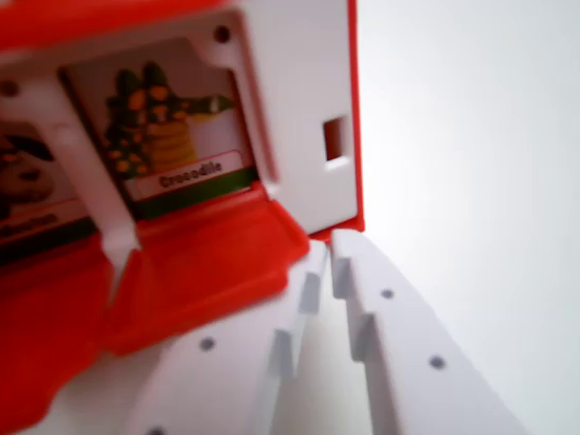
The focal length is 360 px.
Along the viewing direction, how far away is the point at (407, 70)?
4.1 inches
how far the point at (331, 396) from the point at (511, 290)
2.1 inches
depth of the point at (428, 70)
4.1 inches
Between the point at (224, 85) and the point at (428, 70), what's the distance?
2.7 inches
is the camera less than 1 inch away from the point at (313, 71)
no
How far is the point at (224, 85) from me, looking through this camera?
2.6 inches
